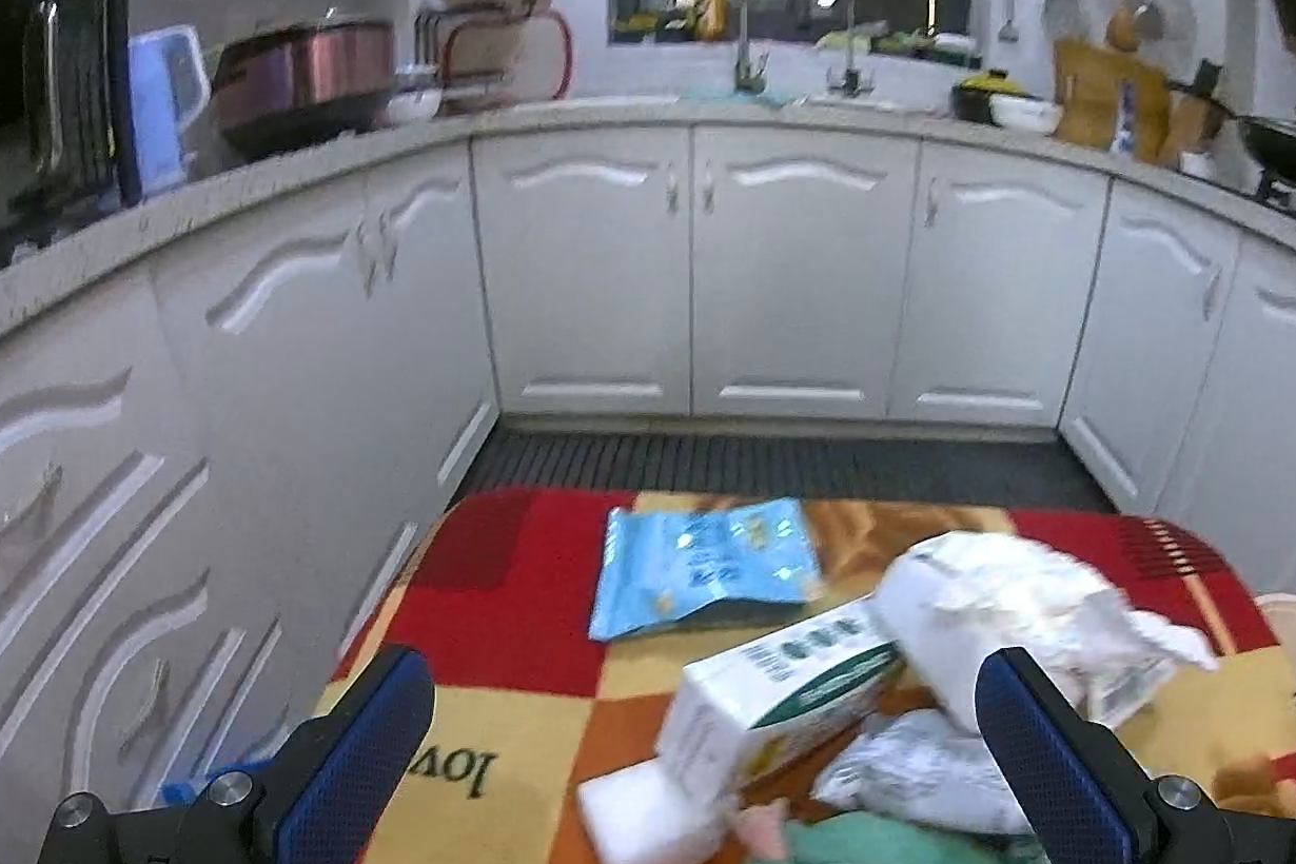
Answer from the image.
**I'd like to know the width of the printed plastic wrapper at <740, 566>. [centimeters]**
6.0 cm

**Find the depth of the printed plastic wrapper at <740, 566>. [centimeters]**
32.9 cm

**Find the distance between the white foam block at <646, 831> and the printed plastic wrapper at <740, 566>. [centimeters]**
15.0 cm

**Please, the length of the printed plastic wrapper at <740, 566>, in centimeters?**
11.8 cm

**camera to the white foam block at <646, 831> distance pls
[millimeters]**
211 mm

